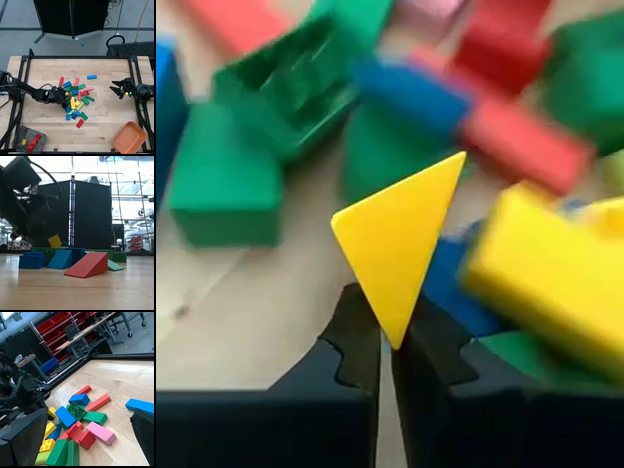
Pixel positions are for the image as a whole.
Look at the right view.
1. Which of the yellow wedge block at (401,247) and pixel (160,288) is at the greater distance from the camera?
Pixel (160,288).
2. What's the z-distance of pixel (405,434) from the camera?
Roughly 8.4 centimeters.
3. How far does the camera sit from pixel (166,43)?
Roughly 12.2 centimeters.
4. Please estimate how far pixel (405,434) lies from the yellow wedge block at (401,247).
Roughly 3.7 centimeters.
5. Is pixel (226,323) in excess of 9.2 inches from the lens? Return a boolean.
False
